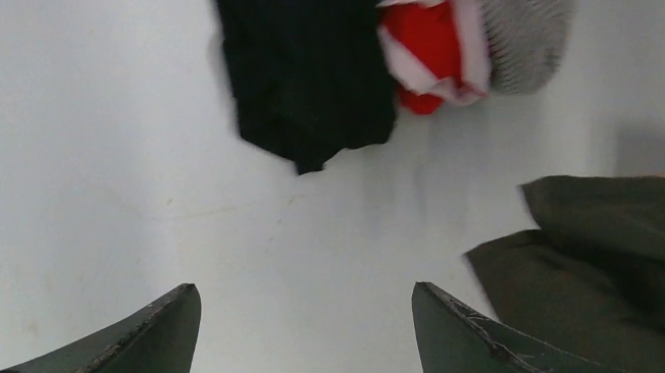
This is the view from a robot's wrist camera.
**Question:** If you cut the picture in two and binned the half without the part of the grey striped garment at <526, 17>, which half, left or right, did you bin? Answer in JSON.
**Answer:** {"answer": "left"}

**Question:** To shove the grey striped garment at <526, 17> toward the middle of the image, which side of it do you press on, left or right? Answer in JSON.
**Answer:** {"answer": "right"}

